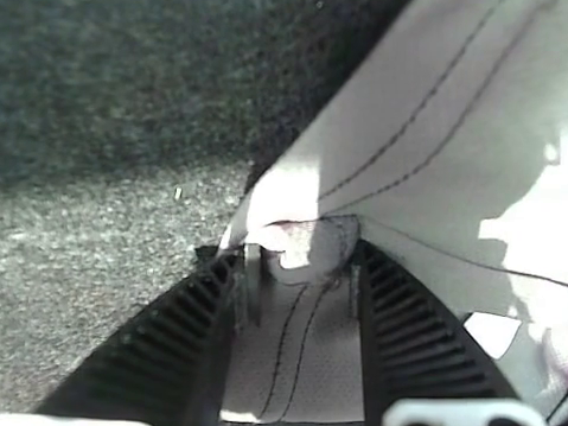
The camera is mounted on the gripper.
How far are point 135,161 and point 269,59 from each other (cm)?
Close to 3.4 cm.
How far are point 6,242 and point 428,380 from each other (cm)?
Close to 9.0 cm.
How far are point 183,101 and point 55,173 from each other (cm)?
Close to 3.0 cm.
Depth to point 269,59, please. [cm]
9.8 cm or so.
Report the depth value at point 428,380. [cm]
I'd say 8.8 cm.
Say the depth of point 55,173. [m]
0.108 m from the camera.
